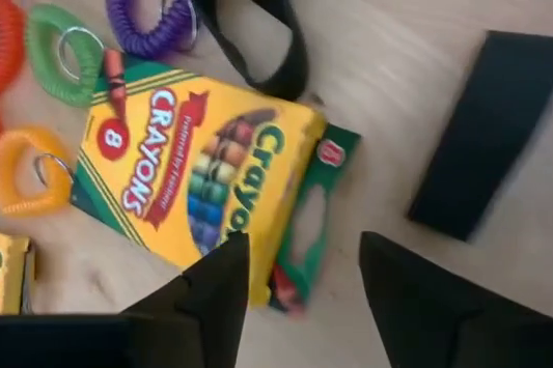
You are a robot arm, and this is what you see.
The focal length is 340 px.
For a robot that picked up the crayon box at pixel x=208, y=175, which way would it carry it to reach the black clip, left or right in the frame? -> Right
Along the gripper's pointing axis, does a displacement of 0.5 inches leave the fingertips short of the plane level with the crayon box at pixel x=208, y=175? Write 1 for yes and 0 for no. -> 1
